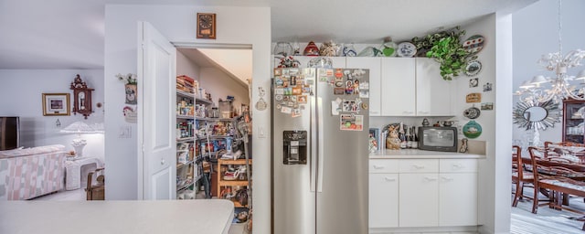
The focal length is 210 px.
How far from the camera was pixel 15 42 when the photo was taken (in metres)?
3.06

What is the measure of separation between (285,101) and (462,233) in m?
2.41

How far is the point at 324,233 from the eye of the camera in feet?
6.55

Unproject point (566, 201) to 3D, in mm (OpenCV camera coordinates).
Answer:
(3796, 1172, 2979)

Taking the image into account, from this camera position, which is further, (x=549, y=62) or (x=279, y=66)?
(x=549, y=62)

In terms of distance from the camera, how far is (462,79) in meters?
2.53

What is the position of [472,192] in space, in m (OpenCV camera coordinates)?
(1.95, 0.82, 2.33)

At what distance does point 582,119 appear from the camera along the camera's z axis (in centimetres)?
427

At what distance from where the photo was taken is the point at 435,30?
8.39 ft

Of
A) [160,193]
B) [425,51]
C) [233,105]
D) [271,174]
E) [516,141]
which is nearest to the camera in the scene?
[160,193]

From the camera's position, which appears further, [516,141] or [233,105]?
[516,141]

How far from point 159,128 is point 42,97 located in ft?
16.7

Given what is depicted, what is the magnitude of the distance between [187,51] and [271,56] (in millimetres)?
1515

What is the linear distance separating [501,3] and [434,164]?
166 cm

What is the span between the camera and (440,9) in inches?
82.5

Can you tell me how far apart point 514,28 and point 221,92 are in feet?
19.2

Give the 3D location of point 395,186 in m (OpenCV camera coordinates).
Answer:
(1.09, 0.73, 2.29)

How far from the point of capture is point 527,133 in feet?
16.3

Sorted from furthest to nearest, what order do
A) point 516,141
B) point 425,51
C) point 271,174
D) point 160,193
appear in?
point 516,141, point 425,51, point 271,174, point 160,193

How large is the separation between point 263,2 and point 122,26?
1347mm

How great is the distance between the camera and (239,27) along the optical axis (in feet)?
6.86

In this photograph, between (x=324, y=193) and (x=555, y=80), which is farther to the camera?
(x=555, y=80)

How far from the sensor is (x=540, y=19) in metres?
3.94
